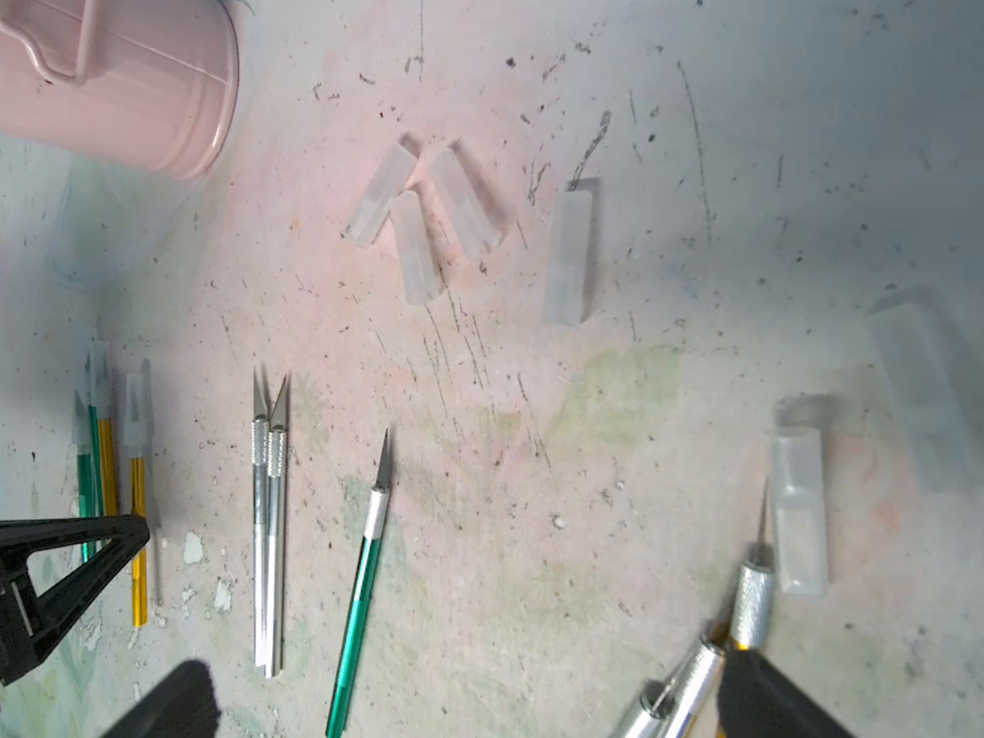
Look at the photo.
Direction to move the gripper sideways, away from the lone green knife @ x=360, y=587: right.
To line the single cap @ x=569, y=257 up with the gripper, the robot's other arm would have to move it in this image to the left.
the on-screen vertical direction for getting the lone green knife @ x=360, y=587 to the single cap @ x=569, y=257 is up
